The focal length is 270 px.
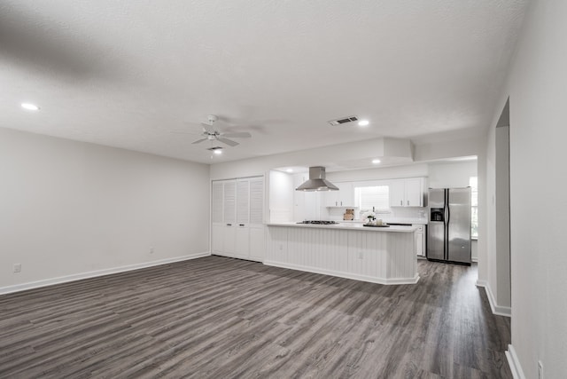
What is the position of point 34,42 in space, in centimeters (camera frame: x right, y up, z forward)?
(-190, 112, 206)

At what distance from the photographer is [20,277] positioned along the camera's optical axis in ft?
14.4

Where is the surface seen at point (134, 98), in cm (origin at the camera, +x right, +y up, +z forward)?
(-171, 104, 309)

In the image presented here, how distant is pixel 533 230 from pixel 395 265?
3.33m

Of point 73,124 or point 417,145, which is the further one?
point 417,145

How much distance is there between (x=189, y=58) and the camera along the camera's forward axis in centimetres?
226

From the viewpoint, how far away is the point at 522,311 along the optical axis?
1.94m

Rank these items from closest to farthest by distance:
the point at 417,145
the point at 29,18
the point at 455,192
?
the point at 29,18, the point at 417,145, the point at 455,192

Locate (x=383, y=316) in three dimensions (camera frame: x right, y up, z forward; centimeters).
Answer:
(122, -155, 330)

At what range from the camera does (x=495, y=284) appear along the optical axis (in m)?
3.46

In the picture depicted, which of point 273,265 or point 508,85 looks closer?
point 508,85

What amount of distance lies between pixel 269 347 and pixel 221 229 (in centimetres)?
515

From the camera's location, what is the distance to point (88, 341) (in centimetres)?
271

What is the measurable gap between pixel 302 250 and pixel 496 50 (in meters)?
4.56

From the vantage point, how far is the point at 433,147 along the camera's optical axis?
16.9 feet

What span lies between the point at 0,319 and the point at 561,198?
5.31m

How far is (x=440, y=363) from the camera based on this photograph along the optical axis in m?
2.32

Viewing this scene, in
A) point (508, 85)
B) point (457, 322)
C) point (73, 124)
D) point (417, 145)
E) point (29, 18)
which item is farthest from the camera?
point (417, 145)

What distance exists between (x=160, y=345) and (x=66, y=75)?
108 inches

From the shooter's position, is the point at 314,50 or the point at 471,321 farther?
the point at 471,321

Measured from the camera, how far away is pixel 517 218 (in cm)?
201

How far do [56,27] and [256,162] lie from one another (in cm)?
492

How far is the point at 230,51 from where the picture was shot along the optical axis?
7.14 ft
